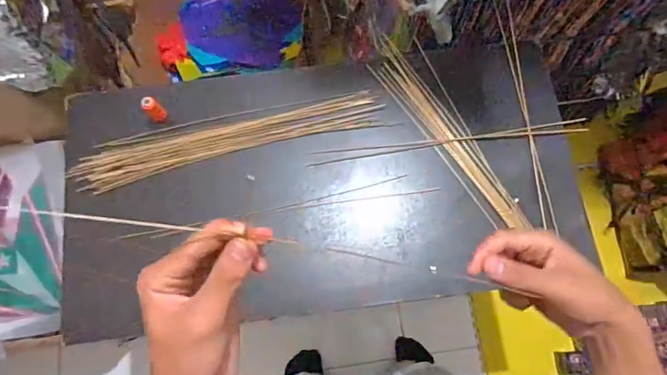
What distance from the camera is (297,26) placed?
1.41 m

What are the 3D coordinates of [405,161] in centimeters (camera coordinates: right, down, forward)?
(11.4, -4.2, 74.0)

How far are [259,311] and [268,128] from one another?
0.933ft

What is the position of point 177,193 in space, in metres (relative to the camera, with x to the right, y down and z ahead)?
(-0.253, 0.010, 0.755)

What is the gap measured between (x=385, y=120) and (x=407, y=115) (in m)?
0.04

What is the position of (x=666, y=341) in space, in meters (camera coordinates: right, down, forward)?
(0.813, 0.377, 1.142)

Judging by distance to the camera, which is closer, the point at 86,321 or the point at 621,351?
the point at 621,351

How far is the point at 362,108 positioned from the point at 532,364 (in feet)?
3.10

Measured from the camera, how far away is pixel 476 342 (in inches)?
53.36

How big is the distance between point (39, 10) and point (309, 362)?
3.460 feet

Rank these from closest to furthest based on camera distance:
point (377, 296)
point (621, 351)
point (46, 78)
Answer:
point (621, 351) < point (377, 296) < point (46, 78)

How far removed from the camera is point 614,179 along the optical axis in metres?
1.40

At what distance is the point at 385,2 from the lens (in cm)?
92.9

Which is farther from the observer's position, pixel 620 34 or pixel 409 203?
pixel 620 34

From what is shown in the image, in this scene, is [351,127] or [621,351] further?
[351,127]

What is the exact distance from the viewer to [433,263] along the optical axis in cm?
69.7

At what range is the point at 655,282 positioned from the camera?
52.41 inches

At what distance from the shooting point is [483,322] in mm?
1359

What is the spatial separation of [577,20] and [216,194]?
0.80 metres

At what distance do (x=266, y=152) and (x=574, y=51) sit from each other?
823 millimetres

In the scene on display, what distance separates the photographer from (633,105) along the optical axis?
1361 millimetres

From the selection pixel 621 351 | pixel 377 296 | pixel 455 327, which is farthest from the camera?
pixel 455 327

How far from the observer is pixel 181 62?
1394 millimetres
